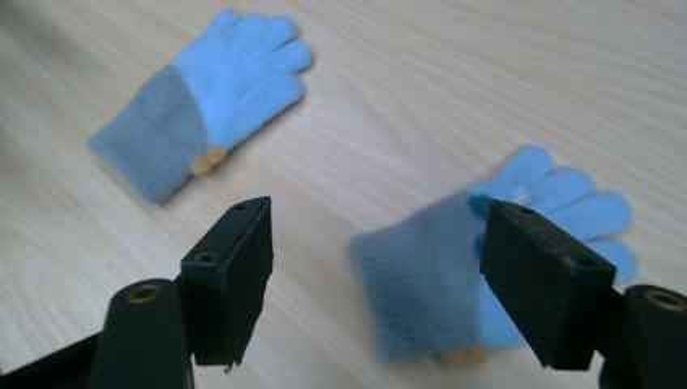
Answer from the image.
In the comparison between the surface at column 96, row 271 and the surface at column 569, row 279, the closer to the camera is the surface at column 569, row 279.
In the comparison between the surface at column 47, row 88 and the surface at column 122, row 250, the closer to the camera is the surface at column 122, row 250.
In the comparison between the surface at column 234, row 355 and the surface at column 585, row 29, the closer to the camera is the surface at column 234, row 355.
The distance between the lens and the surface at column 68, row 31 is 24.0 centimeters.
